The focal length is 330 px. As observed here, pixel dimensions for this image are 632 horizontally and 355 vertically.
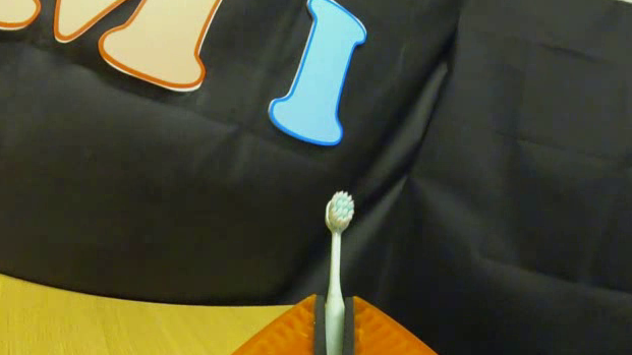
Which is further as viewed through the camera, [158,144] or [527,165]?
[527,165]

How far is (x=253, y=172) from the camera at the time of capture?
1.473ft

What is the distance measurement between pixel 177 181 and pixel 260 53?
0.230 m

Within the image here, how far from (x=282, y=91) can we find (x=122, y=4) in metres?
0.275

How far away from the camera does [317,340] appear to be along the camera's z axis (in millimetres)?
102

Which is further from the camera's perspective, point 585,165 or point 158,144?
point 585,165

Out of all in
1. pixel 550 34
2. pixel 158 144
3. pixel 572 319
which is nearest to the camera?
pixel 158 144

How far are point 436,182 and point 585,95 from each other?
49.2cm

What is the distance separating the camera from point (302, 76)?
1.608 ft

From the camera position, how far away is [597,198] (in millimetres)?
558

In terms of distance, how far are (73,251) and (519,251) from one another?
83.9 cm

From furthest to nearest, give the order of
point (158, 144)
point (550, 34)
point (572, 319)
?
point (550, 34)
point (572, 319)
point (158, 144)

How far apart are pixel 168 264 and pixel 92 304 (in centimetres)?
12.8

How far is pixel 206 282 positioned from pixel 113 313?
150mm

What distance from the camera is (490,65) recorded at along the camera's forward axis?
762 millimetres

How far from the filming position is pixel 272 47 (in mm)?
439

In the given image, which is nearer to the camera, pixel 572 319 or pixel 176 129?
pixel 176 129

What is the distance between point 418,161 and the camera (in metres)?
0.812

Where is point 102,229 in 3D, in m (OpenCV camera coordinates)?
(-0.254, 0.073, 0.323)

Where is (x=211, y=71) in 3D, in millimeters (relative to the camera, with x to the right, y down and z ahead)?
(-136, -151, 381)

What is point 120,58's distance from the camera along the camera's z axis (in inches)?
11.63

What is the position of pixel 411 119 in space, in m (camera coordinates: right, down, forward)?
(0.236, -0.162, 0.768)

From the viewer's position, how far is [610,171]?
0.547 meters
